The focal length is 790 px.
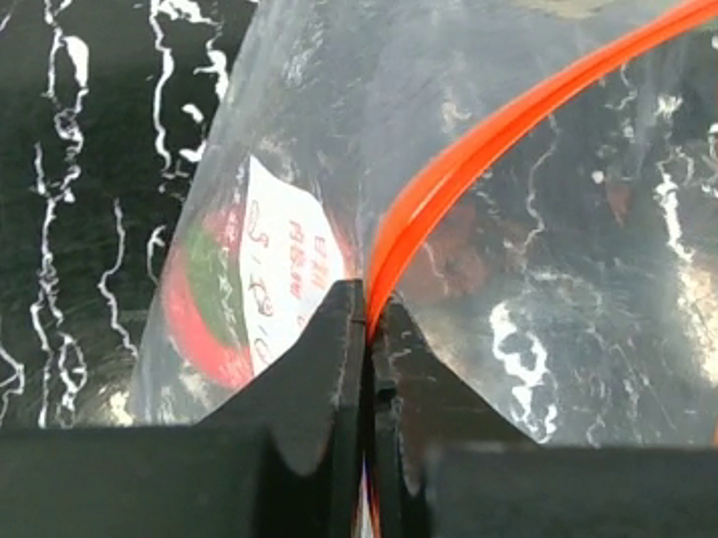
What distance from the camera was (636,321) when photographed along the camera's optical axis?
40.6cm

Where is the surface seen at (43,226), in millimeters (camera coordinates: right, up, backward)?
(-153, 21, -384)

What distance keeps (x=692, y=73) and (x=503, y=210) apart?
130 millimetres

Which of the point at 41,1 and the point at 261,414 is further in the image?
the point at 41,1

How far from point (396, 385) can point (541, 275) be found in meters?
0.315

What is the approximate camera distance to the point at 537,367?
0.398 m

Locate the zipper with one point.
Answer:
(551, 97)

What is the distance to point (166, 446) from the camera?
0.118 ft

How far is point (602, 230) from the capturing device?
0.407 meters

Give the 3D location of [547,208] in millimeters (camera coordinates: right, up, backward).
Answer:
(98, 32, -404)

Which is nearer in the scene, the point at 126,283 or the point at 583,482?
the point at 583,482

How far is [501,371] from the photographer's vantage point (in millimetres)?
394

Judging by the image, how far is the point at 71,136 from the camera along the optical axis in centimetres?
38.8

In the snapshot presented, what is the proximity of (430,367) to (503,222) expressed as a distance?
0.303 m

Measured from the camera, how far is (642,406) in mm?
402

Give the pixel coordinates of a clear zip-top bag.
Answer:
(400, 1)

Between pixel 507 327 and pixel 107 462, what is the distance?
37.1 centimetres

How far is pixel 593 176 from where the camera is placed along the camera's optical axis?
408 millimetres

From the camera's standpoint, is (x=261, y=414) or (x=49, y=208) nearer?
(x=261, y=414)
